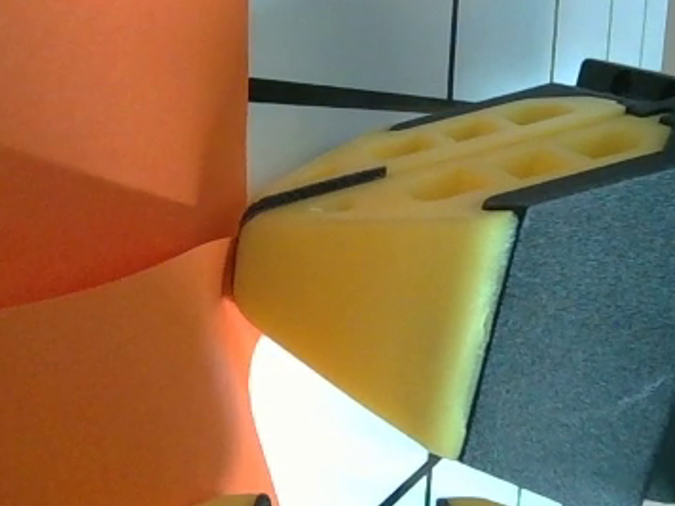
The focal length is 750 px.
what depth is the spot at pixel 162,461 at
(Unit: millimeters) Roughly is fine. 110 mm
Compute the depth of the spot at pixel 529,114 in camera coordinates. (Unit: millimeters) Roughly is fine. 127 mm
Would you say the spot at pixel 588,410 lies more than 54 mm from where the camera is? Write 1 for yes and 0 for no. 1
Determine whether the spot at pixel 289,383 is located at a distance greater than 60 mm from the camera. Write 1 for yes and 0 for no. 1
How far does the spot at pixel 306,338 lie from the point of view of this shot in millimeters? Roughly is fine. 104 mm
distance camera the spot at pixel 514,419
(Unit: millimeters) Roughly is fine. 97 mm
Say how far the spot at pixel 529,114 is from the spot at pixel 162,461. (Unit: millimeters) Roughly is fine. 82 mm
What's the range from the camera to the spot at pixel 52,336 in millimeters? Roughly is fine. 92 mm
